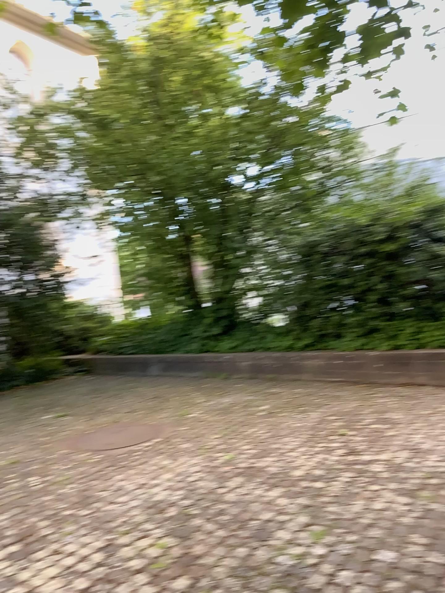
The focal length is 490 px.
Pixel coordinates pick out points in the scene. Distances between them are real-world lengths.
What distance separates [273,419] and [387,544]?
2222mm

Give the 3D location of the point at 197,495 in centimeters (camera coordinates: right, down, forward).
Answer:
(-15, 126, 304)

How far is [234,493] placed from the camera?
3020mm

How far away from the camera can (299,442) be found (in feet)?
12.6

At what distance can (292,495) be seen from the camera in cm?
291

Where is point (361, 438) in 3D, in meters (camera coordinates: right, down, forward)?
(1.08, 1.14, 3.80)

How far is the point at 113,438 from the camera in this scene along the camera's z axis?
439 centimetres

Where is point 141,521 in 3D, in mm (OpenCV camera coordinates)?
(-448, 1295, 2770)

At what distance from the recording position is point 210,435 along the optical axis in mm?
4211

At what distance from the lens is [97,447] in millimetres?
4156

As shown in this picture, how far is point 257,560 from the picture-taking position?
2289mm

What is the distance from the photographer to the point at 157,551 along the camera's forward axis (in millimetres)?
2445

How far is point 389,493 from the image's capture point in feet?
9.30

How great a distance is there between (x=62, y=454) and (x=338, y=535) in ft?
8.15
